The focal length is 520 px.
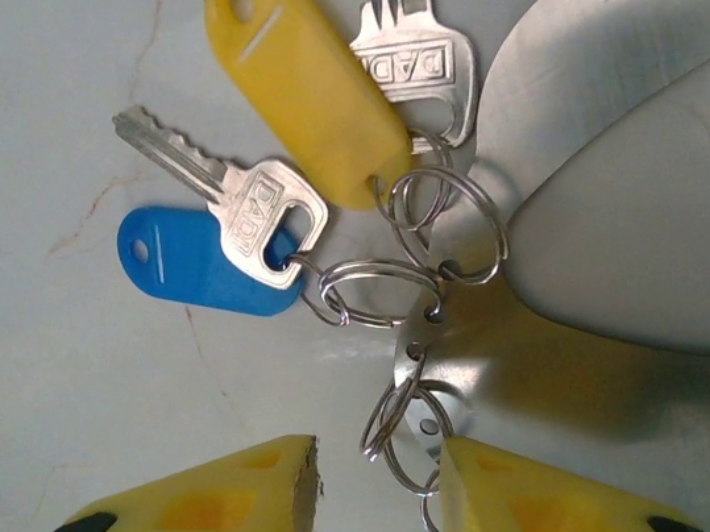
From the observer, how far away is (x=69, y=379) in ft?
0.517

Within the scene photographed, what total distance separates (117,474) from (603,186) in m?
0.165

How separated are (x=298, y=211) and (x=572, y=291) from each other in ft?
0.178

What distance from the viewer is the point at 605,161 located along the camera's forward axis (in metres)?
0.080

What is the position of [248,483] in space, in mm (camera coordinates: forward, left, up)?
(72, 15, -31)

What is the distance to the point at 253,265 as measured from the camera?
0.356ft

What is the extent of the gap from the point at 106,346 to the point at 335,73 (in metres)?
0.103

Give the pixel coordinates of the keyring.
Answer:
(638, 236)

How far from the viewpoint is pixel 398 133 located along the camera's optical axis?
8.8 cm

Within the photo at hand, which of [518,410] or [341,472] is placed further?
[341,472]

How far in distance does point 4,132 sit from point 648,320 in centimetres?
14.8

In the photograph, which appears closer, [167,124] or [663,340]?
[663,340]

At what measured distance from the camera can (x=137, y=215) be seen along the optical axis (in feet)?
0.393

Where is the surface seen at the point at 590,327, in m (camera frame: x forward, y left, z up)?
(0.088, -0.041, -0.011)

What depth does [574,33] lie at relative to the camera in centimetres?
7.6

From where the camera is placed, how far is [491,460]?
0.079 metres

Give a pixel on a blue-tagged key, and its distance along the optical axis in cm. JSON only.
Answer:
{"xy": [248, 210], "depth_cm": 10.6}

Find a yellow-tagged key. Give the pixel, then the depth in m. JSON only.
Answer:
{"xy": [407, 52], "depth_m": 0.085}

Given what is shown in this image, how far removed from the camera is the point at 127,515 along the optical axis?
65mm

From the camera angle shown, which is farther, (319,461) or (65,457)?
(65,457)
